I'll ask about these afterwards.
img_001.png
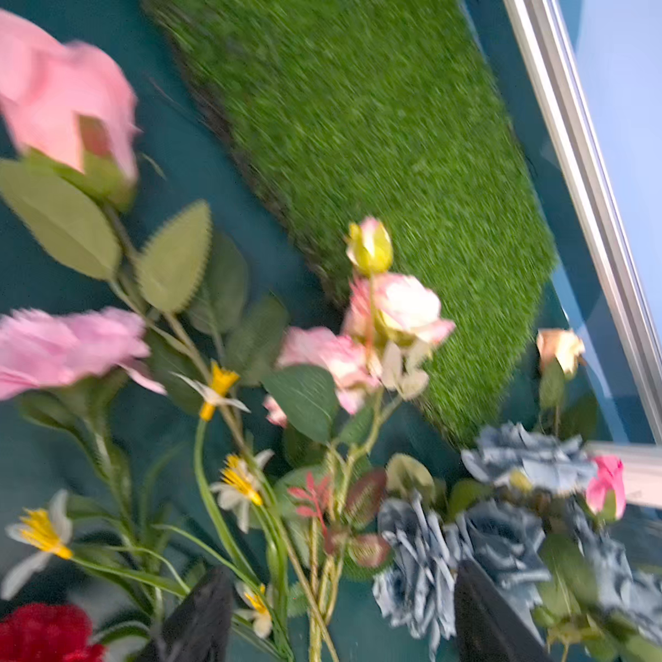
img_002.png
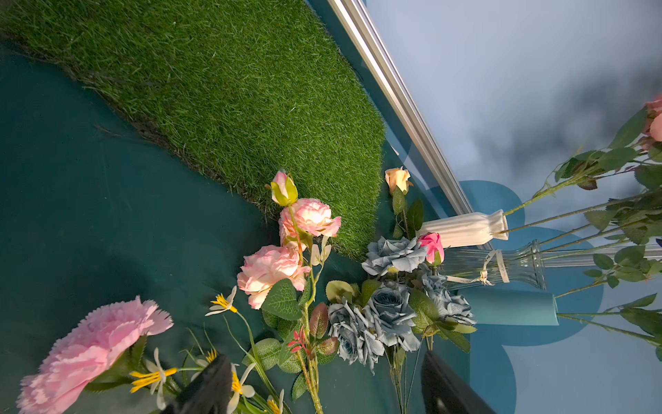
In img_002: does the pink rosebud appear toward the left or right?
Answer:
right
